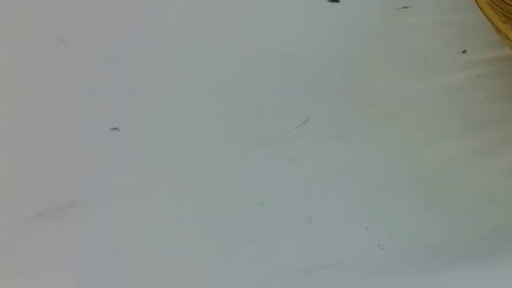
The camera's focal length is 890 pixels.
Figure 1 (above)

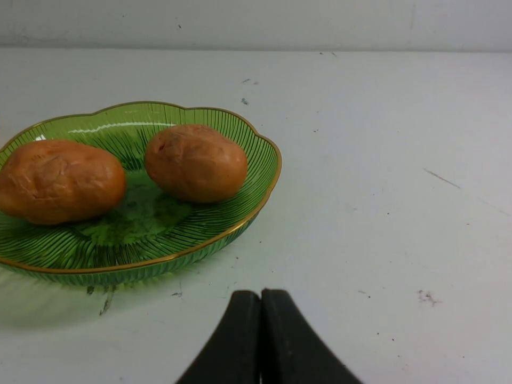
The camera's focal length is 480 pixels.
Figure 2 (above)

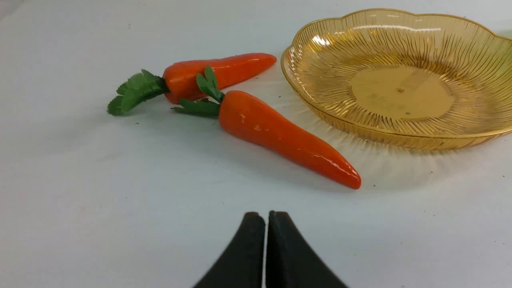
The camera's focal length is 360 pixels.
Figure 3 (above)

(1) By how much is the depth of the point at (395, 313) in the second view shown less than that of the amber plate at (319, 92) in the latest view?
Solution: 0.073 m
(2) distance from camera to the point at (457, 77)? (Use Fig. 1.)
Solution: approx. 0.375 m
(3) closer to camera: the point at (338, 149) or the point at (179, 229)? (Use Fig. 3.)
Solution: the point at (179, 229)
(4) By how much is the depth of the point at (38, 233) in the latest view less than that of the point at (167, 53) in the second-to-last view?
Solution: 0.470 m
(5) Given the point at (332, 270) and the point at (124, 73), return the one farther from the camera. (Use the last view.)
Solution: the point at (124, 73)
